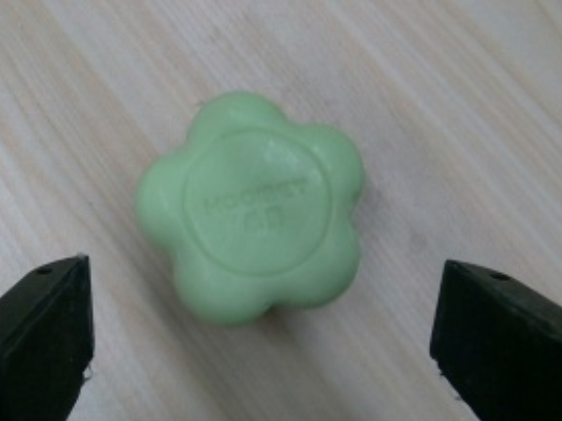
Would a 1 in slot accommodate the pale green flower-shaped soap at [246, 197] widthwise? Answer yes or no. no
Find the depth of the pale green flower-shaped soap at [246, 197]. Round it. 12 cm
